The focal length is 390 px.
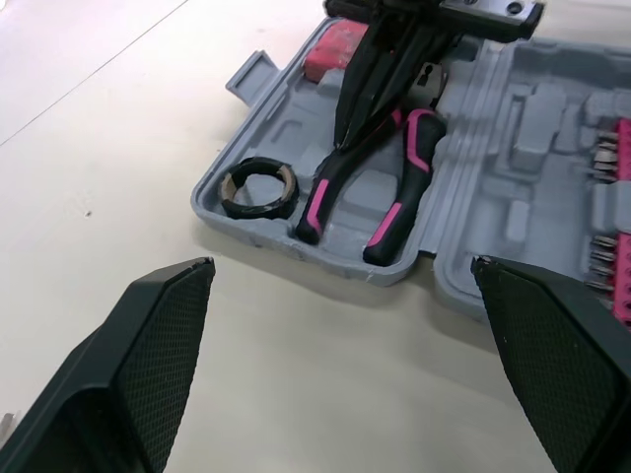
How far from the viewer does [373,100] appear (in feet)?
0.638

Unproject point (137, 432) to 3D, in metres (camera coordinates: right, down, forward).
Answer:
(-0.028, 0.031, 0.062)

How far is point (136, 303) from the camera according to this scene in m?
0.070

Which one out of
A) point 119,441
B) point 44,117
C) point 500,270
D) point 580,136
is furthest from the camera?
point 44,117

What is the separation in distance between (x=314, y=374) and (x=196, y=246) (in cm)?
9.7

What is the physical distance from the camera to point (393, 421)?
5.95 inches

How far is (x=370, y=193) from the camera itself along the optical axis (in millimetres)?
210

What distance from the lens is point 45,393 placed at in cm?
5.6

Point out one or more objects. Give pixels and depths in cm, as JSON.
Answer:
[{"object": "black-and-pink pliers", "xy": [399, 202], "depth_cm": 19.2}]

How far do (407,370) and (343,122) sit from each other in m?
0.130

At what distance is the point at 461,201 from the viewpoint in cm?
19.1

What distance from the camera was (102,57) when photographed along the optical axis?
0.364 metres

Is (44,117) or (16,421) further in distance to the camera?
(44,117)

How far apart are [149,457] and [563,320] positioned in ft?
0.244

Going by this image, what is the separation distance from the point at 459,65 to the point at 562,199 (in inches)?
4.55

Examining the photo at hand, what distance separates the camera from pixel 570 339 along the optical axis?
63mm

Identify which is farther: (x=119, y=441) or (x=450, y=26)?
(x=450, y=26)

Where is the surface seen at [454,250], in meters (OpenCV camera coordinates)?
(0.065, 0.005, 0.175)
